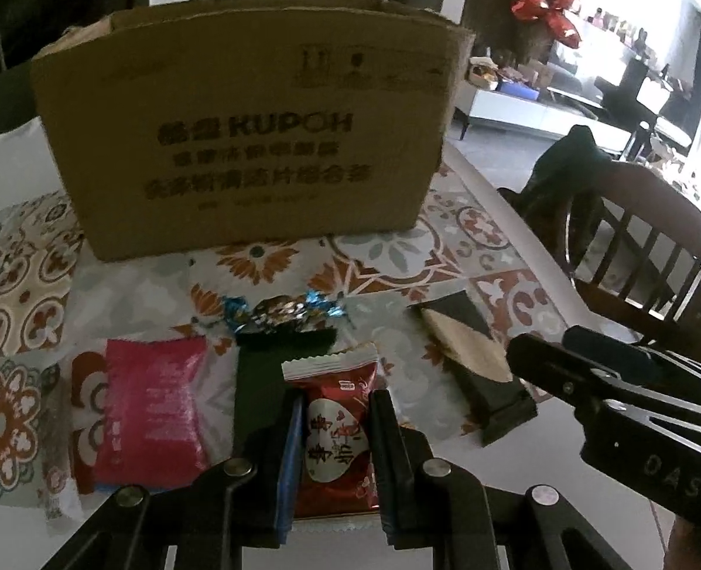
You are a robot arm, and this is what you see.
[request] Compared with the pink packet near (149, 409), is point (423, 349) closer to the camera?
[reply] nope
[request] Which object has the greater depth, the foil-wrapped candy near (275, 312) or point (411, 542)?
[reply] The farther one is the foil-wrapped candy near (275, 312).
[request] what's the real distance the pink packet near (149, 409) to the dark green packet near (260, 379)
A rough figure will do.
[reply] About 6 cm apart.
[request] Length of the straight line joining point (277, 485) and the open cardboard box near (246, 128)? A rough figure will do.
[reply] 16 cm or so.
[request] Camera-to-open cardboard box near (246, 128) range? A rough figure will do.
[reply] It's about 17 cm away.
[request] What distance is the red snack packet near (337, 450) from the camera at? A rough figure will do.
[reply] The red snack packet near (337, 450) sits about 10 cm away.
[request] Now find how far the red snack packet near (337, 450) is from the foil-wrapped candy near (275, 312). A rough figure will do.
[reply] About 10 cm, straight-line.
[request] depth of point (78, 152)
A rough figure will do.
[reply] Around 14 cm.
